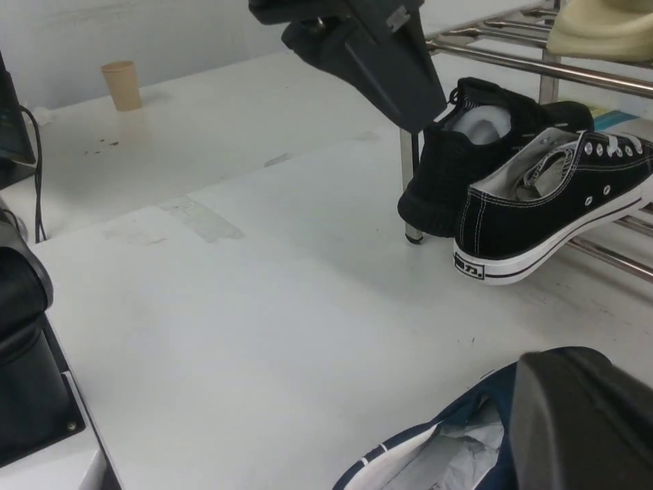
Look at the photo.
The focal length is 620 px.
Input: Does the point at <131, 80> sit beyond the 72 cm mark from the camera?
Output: Yes
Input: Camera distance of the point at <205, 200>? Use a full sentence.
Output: The distance from the camera to the point at <205, 200> is 88.3 cm.
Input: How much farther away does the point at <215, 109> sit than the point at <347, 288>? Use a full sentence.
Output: Taking the point at <347, 288> as the reference, the point at <215, 109> is farther away by 60.9 cm.
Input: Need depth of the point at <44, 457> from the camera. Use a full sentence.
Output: The camera is separated from the point at <44, 457> by 48.8 cm.
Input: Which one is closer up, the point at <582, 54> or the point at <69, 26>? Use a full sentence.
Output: Weighing the point at <582, 54> against the point at <69, 26> for camera distance, the nearer is the point at <582, 54>.
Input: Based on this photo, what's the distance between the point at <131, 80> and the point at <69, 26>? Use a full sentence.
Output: distance from the point at <131, 80> to the point at <69, 26> is roughly 24.3 cm
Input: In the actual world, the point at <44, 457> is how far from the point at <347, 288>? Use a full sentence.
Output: The vector from the point at <44, 457> to the point at <347, 288> has a length of 32.7 cm.
